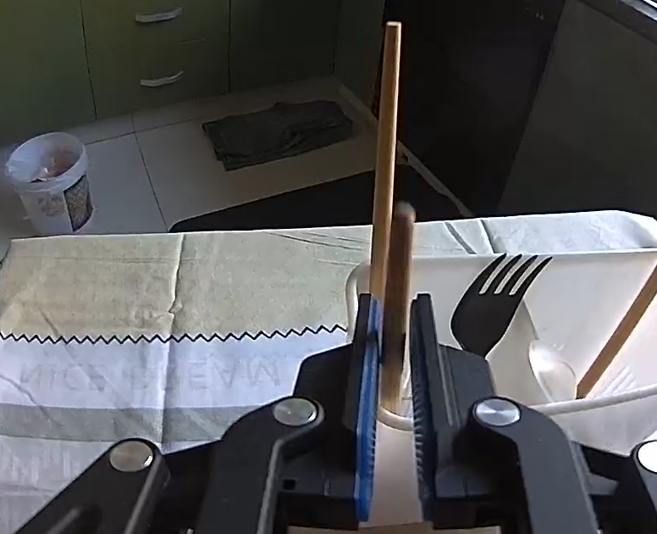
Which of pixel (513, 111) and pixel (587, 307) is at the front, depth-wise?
Pixel (587, 307).
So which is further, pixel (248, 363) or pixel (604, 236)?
Pixel (604, 236).
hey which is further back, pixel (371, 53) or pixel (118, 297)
Pixel (371, 53).
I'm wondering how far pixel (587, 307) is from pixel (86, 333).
Approximately 29.8 cm.
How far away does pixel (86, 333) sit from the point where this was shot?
Approximately 32.4 cm.
